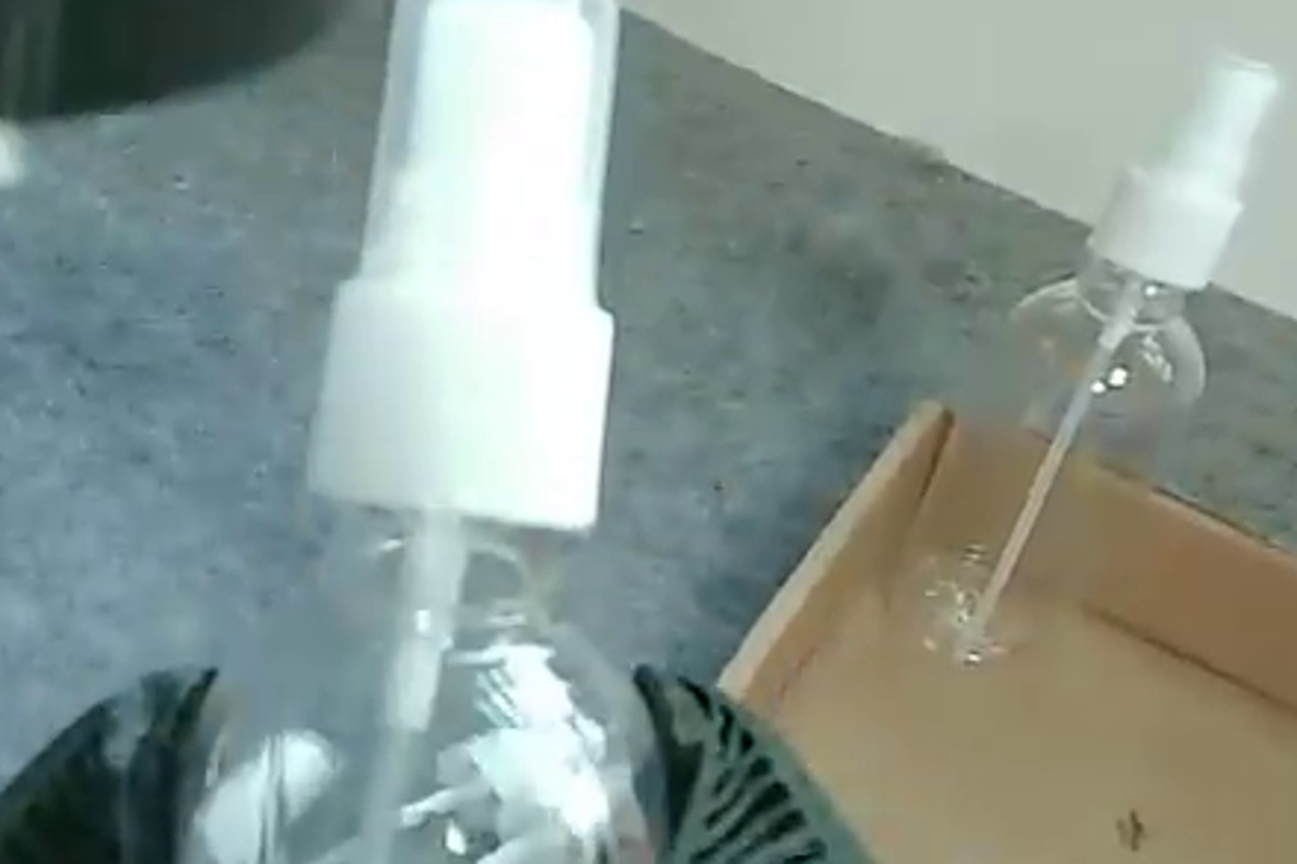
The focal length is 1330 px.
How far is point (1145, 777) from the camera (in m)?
0.297
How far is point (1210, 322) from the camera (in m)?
0.420
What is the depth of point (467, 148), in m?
0.105
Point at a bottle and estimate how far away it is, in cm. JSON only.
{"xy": [1095, 364], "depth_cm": 26.6}
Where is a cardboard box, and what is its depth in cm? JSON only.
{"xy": [1115, 815], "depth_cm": 29.0}
